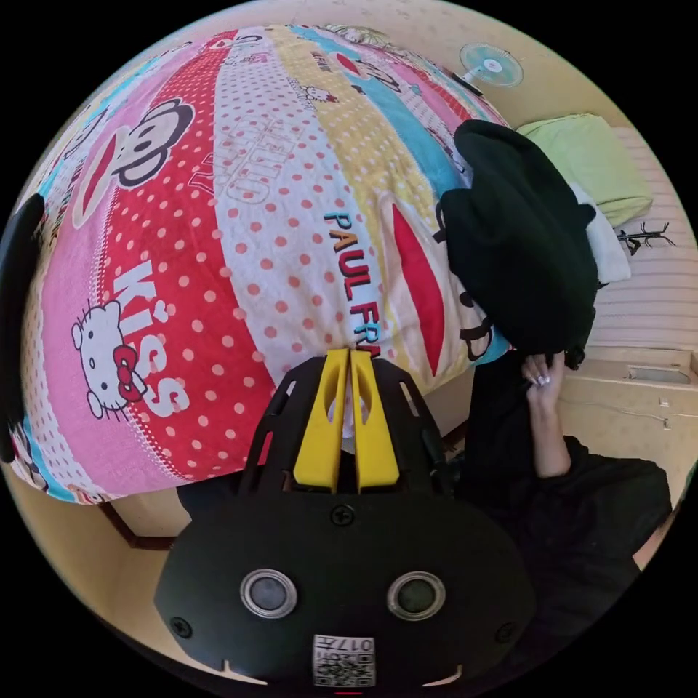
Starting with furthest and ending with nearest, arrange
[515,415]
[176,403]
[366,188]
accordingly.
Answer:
[515,415], [366,188], [176,403]

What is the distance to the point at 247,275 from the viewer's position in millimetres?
145

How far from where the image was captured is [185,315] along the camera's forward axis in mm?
128

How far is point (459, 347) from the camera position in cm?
24.5

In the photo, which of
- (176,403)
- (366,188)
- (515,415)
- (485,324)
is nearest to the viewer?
(176,403)

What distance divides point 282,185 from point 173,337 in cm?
16.7

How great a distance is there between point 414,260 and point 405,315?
0.063 metres

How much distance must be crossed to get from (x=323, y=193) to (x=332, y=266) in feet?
0.268

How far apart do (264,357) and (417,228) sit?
0.214 metres

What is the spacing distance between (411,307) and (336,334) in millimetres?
89

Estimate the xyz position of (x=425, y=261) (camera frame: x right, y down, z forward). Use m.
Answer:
(0.082, -0.107, 0.205)

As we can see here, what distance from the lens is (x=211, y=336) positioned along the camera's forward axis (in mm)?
138

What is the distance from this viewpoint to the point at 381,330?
198mm

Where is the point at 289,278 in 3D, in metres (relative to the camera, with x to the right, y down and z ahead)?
(-0.052, -0.065, 0.158)

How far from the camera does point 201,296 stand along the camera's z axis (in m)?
0.131

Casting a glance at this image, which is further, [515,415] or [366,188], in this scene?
[515,415]

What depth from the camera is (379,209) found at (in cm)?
18.8

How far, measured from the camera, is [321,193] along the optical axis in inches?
6.39

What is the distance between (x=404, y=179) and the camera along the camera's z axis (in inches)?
8.09

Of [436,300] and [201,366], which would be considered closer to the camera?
[201,366]

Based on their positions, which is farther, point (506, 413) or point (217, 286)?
point (506, 413)

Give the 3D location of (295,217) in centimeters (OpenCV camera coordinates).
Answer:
(-5.1, -12.6, 15.6)

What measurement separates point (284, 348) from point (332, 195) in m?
0.158
